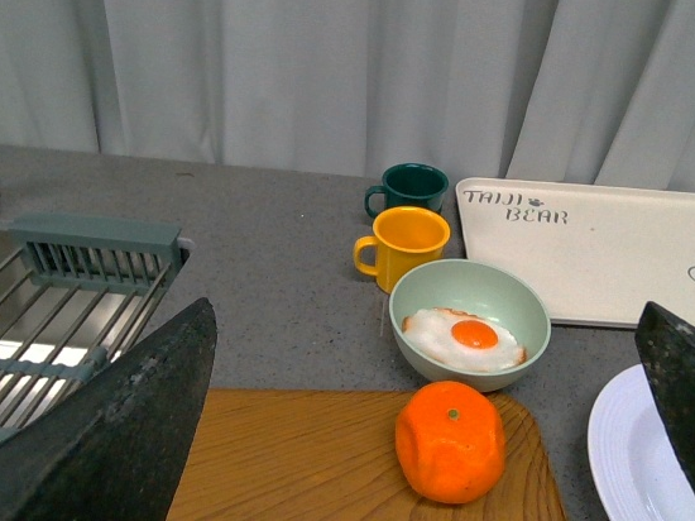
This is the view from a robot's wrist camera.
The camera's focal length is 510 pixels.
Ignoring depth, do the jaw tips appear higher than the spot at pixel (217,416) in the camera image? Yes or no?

yes

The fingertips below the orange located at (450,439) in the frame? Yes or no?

no

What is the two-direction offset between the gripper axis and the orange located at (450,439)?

right by 36 millimeters, down by 205 millimeters

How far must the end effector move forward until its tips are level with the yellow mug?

roughly 376 millimeters

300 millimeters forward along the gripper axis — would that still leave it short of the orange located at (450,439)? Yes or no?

no

